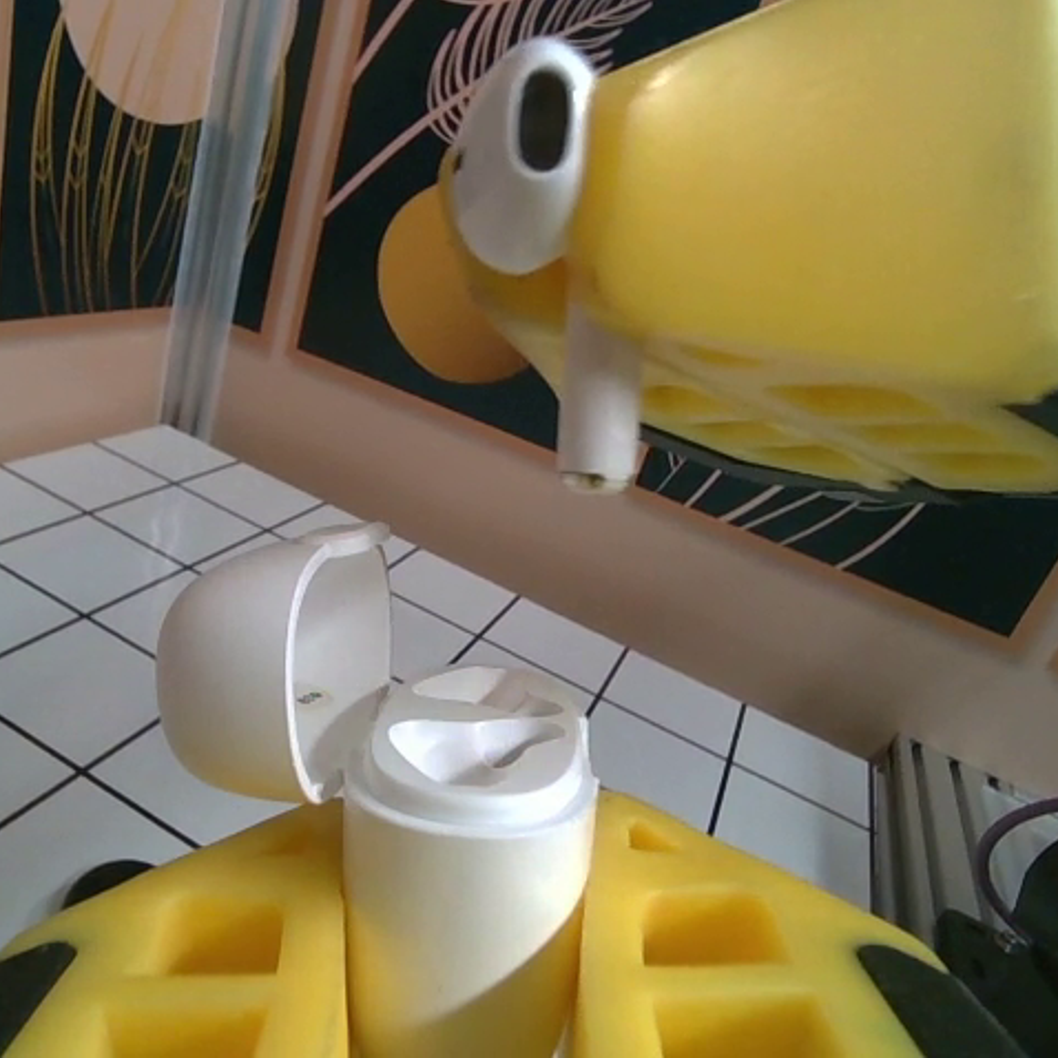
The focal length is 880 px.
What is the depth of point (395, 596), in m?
0.691
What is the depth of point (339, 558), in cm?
8.8
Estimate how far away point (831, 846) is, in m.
0.558
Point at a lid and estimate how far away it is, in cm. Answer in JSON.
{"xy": [275, 647], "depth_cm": 6.7}
